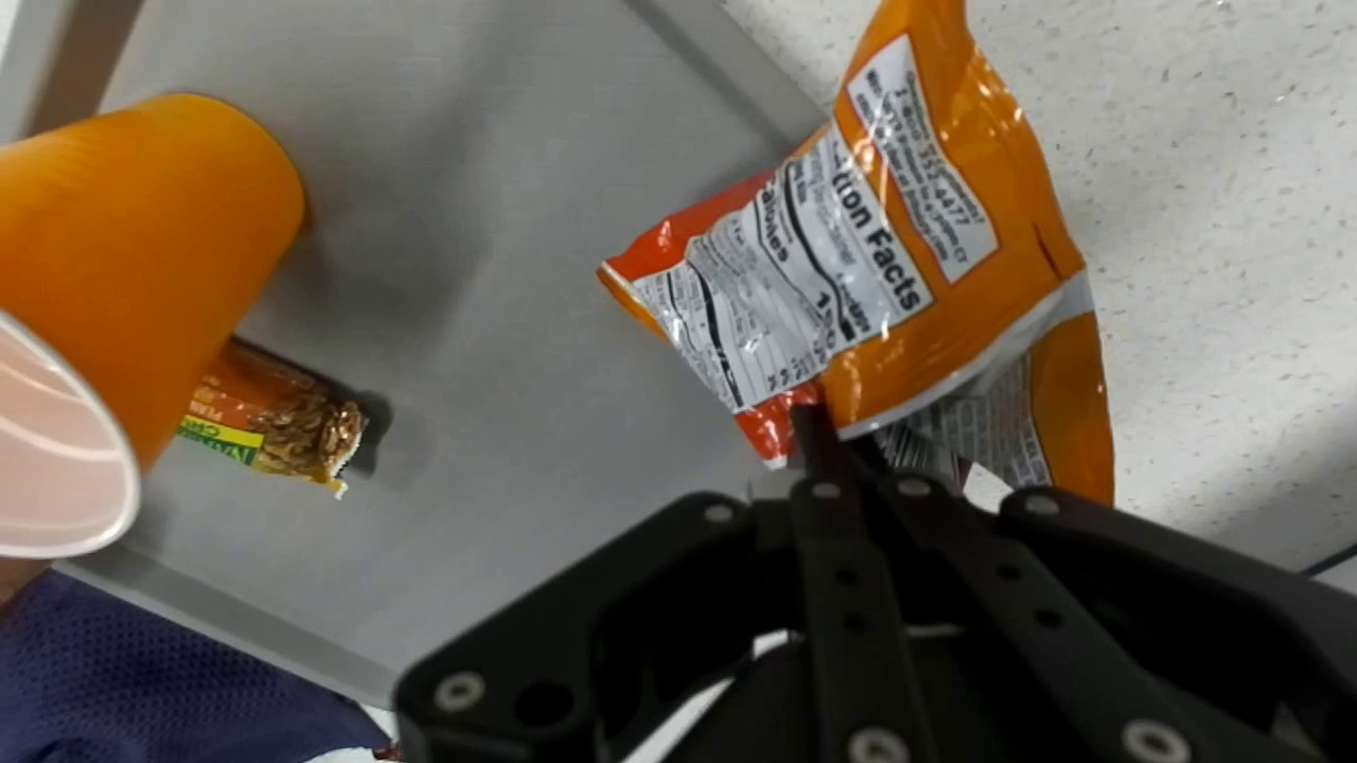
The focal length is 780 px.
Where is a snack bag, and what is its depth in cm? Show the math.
Location: (266, 414)
Endpoints: (257, 469), (301, 369)
Size in pixels = sqrt((301 - 257)^2 + (469 - 369)^2) = 109 px
Physical size: about 4.2 cm
Depth = focal length * physical size / size in pixels = 780 * 4.2 / 109 = 30.1 cm
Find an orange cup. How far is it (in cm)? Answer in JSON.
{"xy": [153, 202], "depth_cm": 18.6}
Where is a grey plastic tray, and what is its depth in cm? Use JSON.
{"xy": [501, 128], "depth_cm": 23.7}
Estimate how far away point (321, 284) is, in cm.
28.0
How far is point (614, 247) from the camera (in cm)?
25.9
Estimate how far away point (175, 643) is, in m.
0.41
